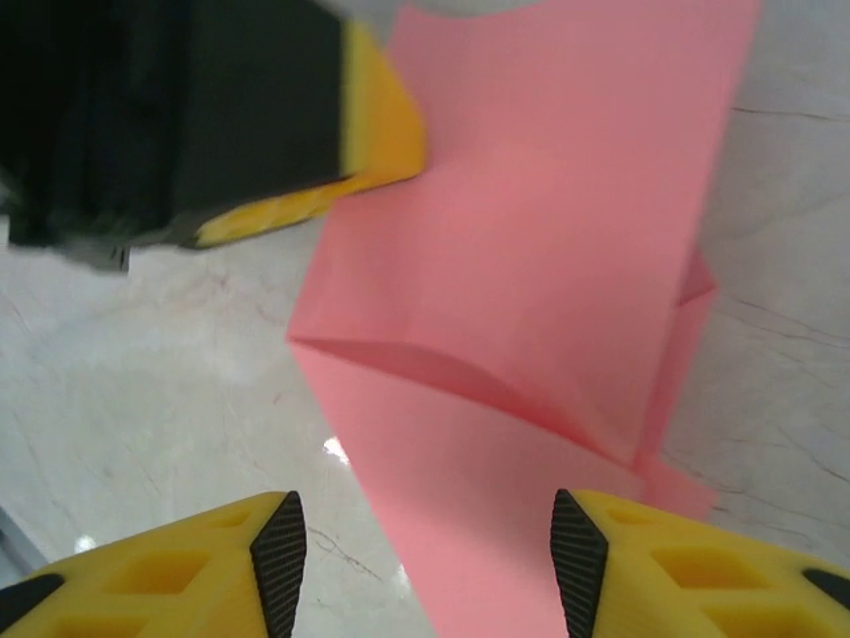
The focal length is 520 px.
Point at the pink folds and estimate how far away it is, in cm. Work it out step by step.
Position in the image: (531, 294)
Opposite edges: (302, 290), (701, 328)
Size in pixels = sqrt((701 - 302)^2 + (328 - 290)^2) = 401 px
True size: about 10.6 cm
Depth = focal length * true size / size in pixels = 520 * 10.6 / 401 = 13.7 cm
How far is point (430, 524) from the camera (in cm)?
13.3
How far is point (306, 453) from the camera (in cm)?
18.1
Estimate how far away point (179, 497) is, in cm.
20.3
